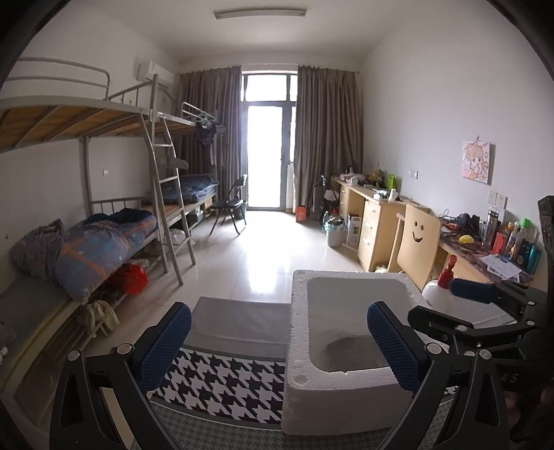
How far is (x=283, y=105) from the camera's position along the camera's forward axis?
10.534 feet

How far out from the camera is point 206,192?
3.015 m

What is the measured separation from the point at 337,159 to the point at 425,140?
1933mm

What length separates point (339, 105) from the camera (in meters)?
3.032

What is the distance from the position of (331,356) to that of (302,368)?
15.0 centimetres

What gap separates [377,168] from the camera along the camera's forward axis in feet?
9.185

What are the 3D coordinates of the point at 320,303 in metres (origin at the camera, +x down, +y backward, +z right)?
(0.085, -0.279, 0.056)

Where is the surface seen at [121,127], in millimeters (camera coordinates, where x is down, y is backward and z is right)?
(-1124, -1443, -1552)

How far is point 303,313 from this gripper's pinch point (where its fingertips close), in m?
0.092

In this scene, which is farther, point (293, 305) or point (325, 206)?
point (325, 206)

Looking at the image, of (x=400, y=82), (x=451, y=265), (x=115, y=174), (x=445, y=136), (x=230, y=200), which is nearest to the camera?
(x=451, y=265)

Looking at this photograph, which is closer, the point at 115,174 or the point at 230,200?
the point at 115,174

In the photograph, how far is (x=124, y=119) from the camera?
1.212 meters

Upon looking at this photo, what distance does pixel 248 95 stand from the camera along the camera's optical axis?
314.3 centimetres

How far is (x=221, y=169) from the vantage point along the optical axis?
3.371 metres

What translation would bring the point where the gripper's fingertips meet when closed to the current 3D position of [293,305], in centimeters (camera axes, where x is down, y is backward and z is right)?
(3.5, -9.3, 1.6)

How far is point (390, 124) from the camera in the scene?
2.208 metres

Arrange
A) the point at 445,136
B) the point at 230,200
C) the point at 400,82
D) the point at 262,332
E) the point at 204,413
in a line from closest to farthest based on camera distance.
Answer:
1. the point at 204,413
2. the point at 262,332
3. the point at 445,136
4. the point at 400,82
5. the point at 230,200

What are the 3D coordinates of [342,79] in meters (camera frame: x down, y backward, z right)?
(-2.845, -2.838, 1.121)

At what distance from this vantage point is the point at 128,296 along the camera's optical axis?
143.1 cm

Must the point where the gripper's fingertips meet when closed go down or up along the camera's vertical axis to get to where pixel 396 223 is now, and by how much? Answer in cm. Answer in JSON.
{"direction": "up", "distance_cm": 19.0}

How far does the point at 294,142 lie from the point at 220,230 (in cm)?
196.8

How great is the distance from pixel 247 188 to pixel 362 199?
2154 mm

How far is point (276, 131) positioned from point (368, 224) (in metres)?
2.492

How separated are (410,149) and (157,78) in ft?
8.577

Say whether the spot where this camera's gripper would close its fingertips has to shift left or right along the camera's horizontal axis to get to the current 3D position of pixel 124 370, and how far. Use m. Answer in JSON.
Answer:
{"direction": "left", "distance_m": 0.053}
